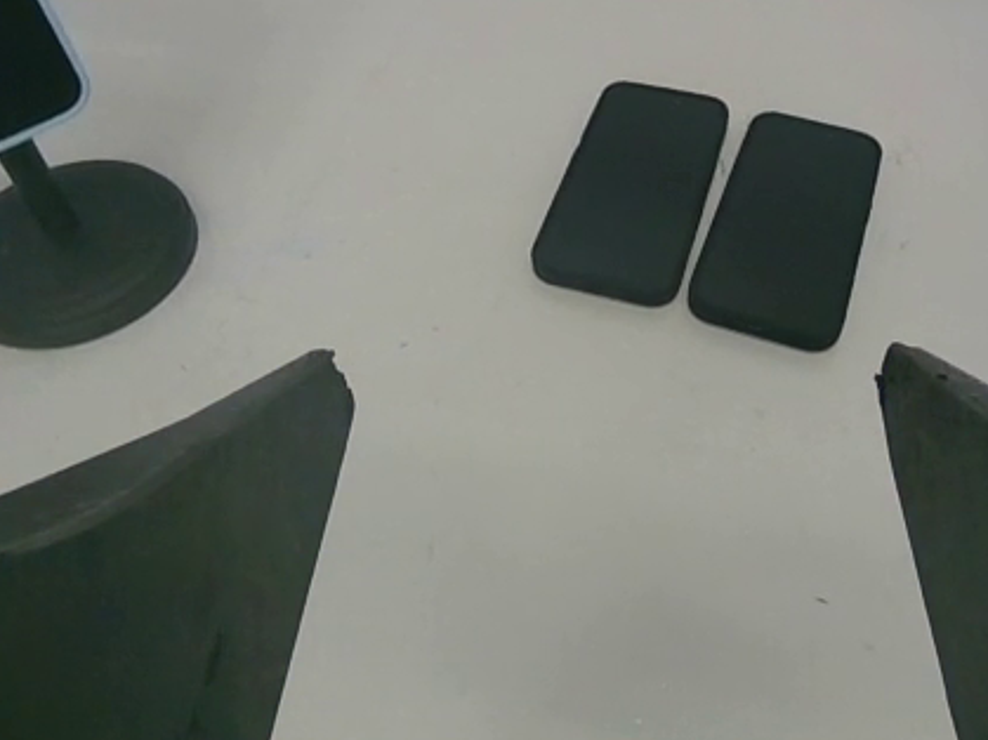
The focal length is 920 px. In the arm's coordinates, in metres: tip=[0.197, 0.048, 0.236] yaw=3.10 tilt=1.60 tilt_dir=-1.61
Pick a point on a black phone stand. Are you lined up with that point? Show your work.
Black phone stand: pixel (78, 248)
Where the gripper would land if it went straight down: (599, 736)
Error right in the image ≈ -0.253 m
Error up in the image ≈ 0.205 m
Image right, in the arm's axes = (cos(yaw), sin(yaw)) = (cos(3.10), sin(3.10)) = (-0.999, 0.042)
Image up, in the arm's axes = (-sin(yaw), cos(yaw)) = (-0.042, -0.999)
Move = error right · image right + error up · image up = -0.253 · (-0.999, 0.042) + 0.205 · (-0.042, -0.999) = (0.244, -0.215) m
Goal = tip + move = (0.197, 0.048) + (0.244, -0.215) = (0.441, -0.167) m
Distance to move = √(0.244² + (-0.215)²) = 0.325 m
Lined up (within 0.02 m)? 0.325 ≥ 0.02, so no
